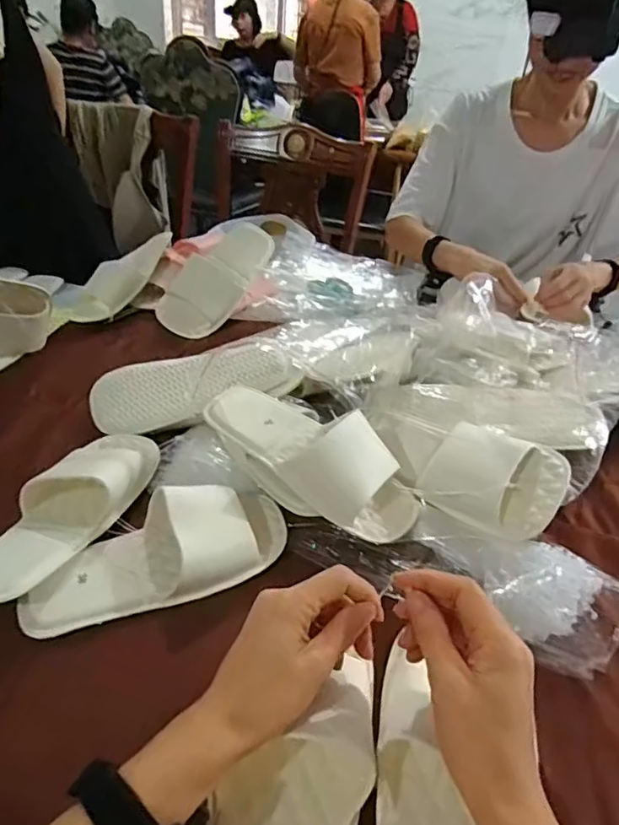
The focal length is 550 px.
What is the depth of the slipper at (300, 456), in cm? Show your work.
Edges: (205, 421), (419, 501)
Physical span across the view ≈ 23.1 cm
Apparent span = sqrt((419 - 205)^2 + (501 - 421)^2) = 228 px
Depth = focal length * physical span / apparent span = 550 * 23.1 / 228 = 55.7 cm
